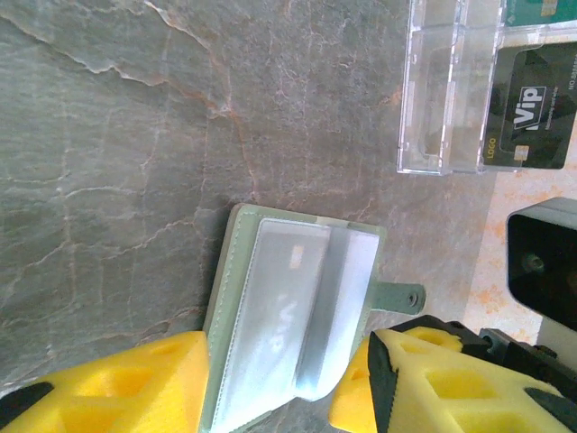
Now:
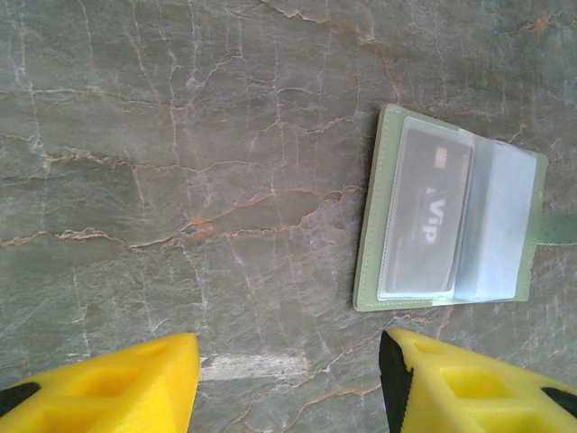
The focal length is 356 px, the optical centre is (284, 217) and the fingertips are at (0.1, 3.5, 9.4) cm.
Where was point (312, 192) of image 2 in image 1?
[124, 335]
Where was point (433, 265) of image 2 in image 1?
[276, 375]
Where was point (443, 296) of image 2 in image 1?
[284, 399]
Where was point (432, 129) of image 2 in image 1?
[290, 227]
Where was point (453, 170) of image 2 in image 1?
[306, 268]
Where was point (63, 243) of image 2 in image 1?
out of view
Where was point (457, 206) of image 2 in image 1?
[307, 304]
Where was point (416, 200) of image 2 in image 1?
[265, 313]
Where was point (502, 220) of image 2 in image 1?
[345, 307]
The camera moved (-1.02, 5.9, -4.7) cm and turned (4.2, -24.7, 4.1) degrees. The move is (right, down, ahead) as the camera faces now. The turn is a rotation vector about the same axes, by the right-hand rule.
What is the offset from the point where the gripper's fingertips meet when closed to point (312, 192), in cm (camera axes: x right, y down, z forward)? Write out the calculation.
Match in image 1: (124, 335)
Lens distortion: small
Without the rotation = (124, 335) rotated by (-4.2, 24.7, -4.1) degrees = (294, 359)
Disparity in y = 359 − 192 = 167 px
Pixels from centre = 359 − 217 = 142 px
Depth = (focal length × move down − pixels from centre × move ahead) / disparity = (356 × 5.9 − 142 × (-4.7)) / 167 = (2100.4 − (-667.4)) / 167 = 2767.8 / 167 = 16.6 cm
Right of the camera = (x − centre x) × depth / focal length = (312 − 284) × 16.6 / 356 = 1.3 cm
Down from the camera = (y − centre y) × depth / focal length = (192 − 217) × 16.6 / 356 = -1.2 cm
From the fingertips = (right, down, depth) − fingertips = (1.3, -1.2, 16.6) − (0.1, 3.5, 9.4) = (1.2, -4.7, 7.2) cm
If I closed now, would that point be between the fingertips? no
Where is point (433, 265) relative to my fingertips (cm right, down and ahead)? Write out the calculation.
Match in image 1: (276, 375)
Lens distortion: small
Without the rotation = (276, 375) rotated by (-4.2, 24.7, -4.1) degrees = (456, 420)
Disparity in y = 420 − 265 = 155 px
Pixels from centre = 420 − 217 = 203 px
Depth = (focal length × move down − pixels from centre × move ahead) / disparity = (356 × 5.9 − 203 × (-4.7)) / 155 = (2100.4 − (-954.1)) / 155 = 3054.5 / 155 = 19.7 cm
Right of the camera = (x − centre x) × depth / focal length = (433 − 284) × 19.7 / 356 = 8.2 cm
Down from the camera = (y − centre y) × depth / focal length = (265 − 217) × 19.7 / 356 = 2.7 cm
From the fingertips = (right, down, depth) − fingertips = (8.2, 2.7, 19.7) − (0.1, 3.5, 9.4) = (8.1, -0.8, 10.3) cm
If I closed now, would that point be between the fingertips? no
